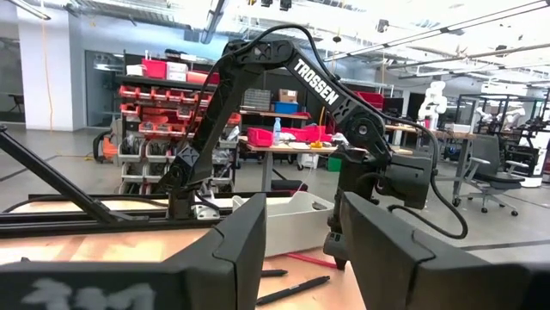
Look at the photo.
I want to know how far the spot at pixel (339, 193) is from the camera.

About 0.46 meters.

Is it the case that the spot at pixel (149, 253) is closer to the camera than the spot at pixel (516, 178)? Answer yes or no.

Yes.

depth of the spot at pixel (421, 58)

About 5.58 meters.

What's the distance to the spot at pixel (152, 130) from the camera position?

About 2.05 meters.

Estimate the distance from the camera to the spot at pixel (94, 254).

About 0.48 meters.

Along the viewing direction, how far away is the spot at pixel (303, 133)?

About 2.69 meters.

